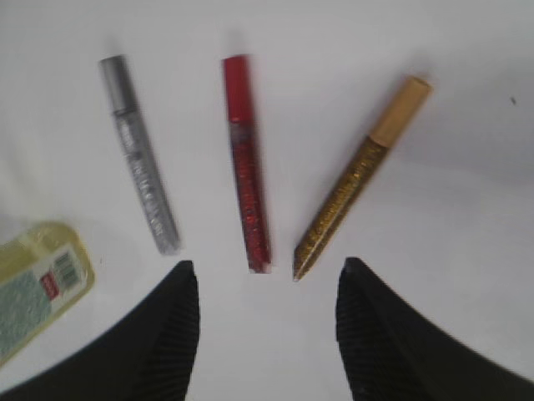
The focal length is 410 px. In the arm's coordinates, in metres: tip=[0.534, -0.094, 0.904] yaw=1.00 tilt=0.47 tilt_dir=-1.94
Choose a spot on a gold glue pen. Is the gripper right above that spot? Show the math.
Gold glue pen: at (414, 92)
Going straight down, the gripper lands at: (360, 134)
Error right in the picture ≈ 0.022 m
Error up in the picture ≈ 0.026 m
Picture right, in the arm's axes = (cos(yaw), sin(yaw)) = (cos(1.00), sin(1.00)) = (0.540, 0.841)
Picture up, in the arm's axes = (-sin(yaw), cos(yaw)) = (-0.841, 0.540)
Move = error right × picture right + error up × picture up = 0.022 × (0.540, 0.841) + 0.026 × (-0.841, 0.540) = (-0.010, 0.033) m
New position = tip + move = (0.534, -0.094) + (-0.010, 0.033) = (0.524, -0.061) m
Distance to move = √((-0.010)² + 0.033²) = 0.034 m
Lined up (within 0.02 m)? 0.034 ≥ 0.02, so no
